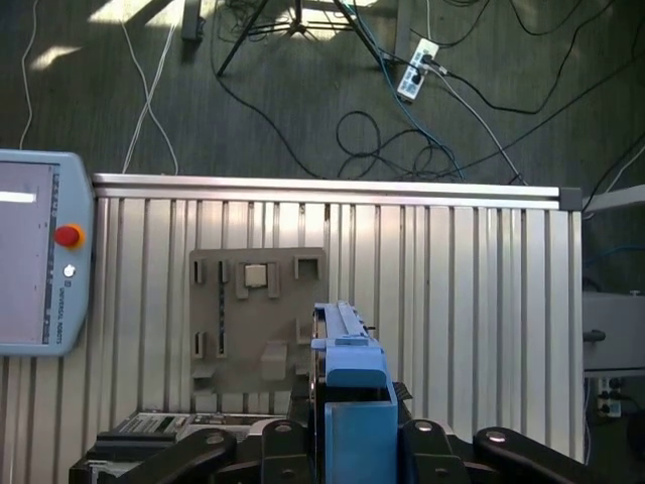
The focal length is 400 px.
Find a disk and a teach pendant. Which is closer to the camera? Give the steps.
Disk: pixel (349, 368), depth: about 12.6 cm
Teach pendant: pixel (34, 261), depth: about 57.3 cm
Compare the depths: 12.6 < 57.3
Answer: disk
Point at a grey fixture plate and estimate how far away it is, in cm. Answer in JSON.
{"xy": [257, 308], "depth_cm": 60.7}
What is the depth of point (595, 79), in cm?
155.9
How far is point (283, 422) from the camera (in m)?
0.117
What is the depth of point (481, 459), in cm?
11.3
